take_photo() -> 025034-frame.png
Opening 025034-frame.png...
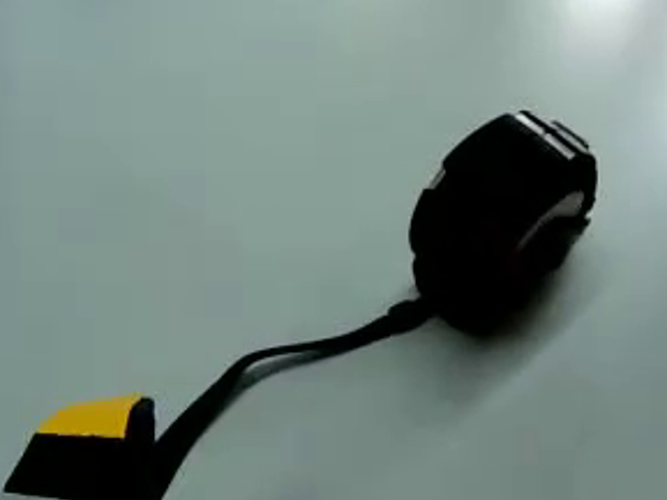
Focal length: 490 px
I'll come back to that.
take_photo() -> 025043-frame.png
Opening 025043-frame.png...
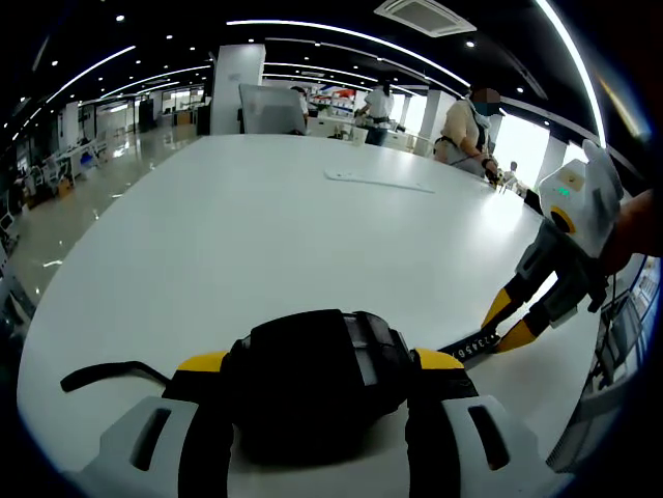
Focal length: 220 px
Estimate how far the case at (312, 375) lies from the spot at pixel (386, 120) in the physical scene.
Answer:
approximately 2807 mm
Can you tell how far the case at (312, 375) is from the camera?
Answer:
approximately 65 mm
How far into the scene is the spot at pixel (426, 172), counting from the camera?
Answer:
approximately 744 mm
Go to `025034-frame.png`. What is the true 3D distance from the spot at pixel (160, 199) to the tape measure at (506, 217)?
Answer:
approximately 200 mm
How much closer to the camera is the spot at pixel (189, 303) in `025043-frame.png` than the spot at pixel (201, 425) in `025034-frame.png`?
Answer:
33 mm
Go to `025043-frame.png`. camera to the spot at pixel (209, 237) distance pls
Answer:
approximately 239 mm
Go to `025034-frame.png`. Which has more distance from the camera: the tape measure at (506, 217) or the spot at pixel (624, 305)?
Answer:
the spot at pixel (624, 305)
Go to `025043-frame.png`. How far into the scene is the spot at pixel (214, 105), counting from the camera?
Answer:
approximately 2662 mm
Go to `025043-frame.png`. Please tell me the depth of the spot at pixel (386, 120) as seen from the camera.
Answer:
approximately 2231 mm
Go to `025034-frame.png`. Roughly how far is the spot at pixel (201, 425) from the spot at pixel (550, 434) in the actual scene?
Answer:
approximately 147 mm
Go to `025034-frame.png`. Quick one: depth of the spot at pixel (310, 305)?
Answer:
approximately 233 mm
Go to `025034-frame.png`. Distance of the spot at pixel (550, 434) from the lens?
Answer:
approximately 185 mm
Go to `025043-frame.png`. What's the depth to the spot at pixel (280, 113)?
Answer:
approximately 1009 mm
